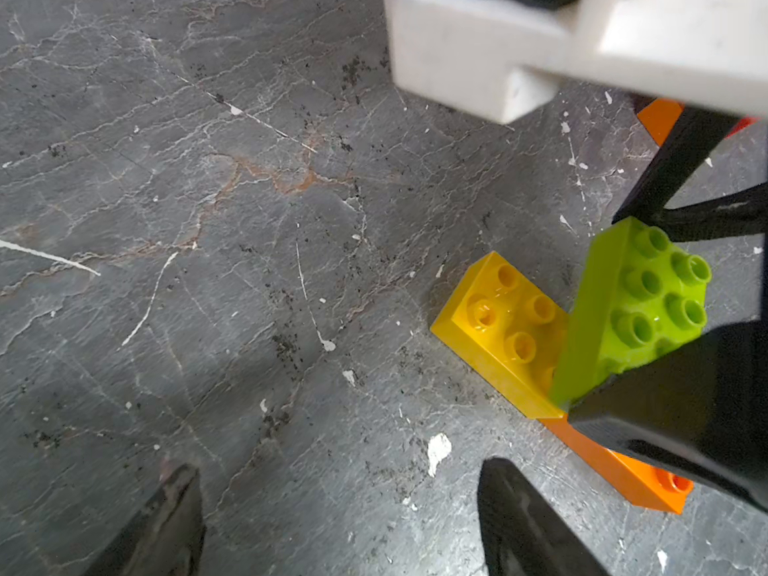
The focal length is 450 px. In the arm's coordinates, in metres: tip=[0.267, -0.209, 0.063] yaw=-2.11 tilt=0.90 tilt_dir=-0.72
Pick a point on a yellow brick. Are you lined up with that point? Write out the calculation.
Yellow brick: pixel (502, 318)
Going straight down, the gripper lands at: (311, 481)
Gap right in the image ~ 0.062 m
Gap up in the image ~ 0.048 m
Image right, in the arm's axes = (cos(yaw), sin(yaw)) = (cos(-2.11), sin(-2.11)) = (-0.513, -0.858)
Image up, in the arm's axes = (-sin(yaw), cos(yaw)) = (0.858, -0.513)
Move = gap right * image right + gap up * image up = 0.062 * (-0.513, -0.858) + 0.048 * (0.858, -0.513) = (0.009, -0.078) m
Goal = tip + move = (0.267, -0.209) + (0.009, -0.078) = (0.276, -0.287) m
Distance to move = sqrt(0.009**2 + (-0.078)**2) = 0.079 m
Lined up (within 0.02 m)? 0.079 >= 0.02, so no
